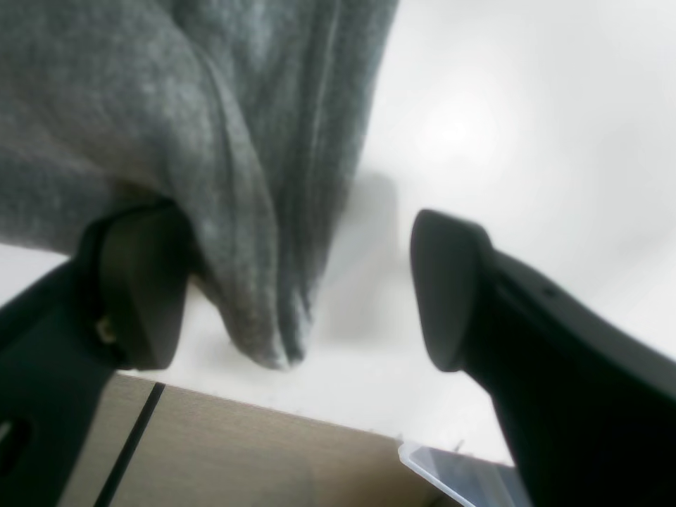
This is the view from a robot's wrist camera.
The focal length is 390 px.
Comparing the point at [626, 276] with the point at [546, 85], the object at greater depth is the point at [626, 276].
Of the point at [253, 155] and the point at [443, 102], the more remote from the camera is the point at [443, 102].
From the lens, the point at [272, 220] is about 98 mm away.
